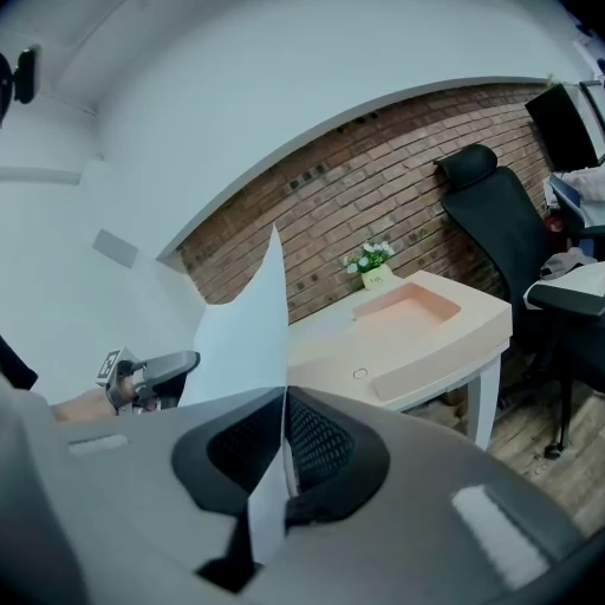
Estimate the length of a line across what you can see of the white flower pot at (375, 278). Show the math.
Actual size ~ 11.8 cm
Edges: (364, 283), (392, 271)
Size in the image = sqrt((392 - 364)**2 + (283 - 271)**2) = 30 px
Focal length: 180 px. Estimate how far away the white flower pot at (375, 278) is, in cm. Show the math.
Distance = focal length * actual size / size in the image = 180 * 11.8 / 30 = 70.8 cm
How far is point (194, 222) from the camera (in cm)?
73.1
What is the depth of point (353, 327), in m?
0.510
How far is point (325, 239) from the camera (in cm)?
75.3
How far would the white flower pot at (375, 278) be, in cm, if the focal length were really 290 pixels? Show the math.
Distance = focal length * actual size / size in the image = 290 * 11.8 / 30 = 114.1 cm
